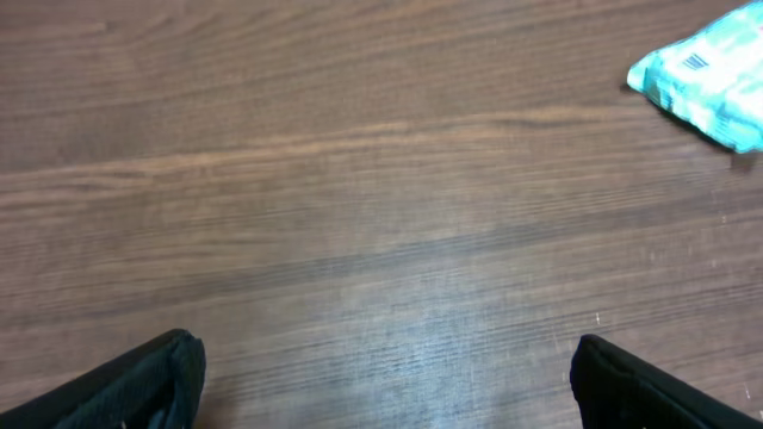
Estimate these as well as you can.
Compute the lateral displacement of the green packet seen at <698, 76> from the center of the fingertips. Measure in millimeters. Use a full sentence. To be in line with the green packet seen at <698, 76>, the fingertips should slide 174 mm to the right.
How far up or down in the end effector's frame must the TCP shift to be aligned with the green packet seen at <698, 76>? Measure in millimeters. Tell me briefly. Shift 48 mm up.
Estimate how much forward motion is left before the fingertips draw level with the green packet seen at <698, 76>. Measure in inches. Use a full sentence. The remaining forward travel before the fingers are even with the green packet seen at <698, 76> is 6.0 in.
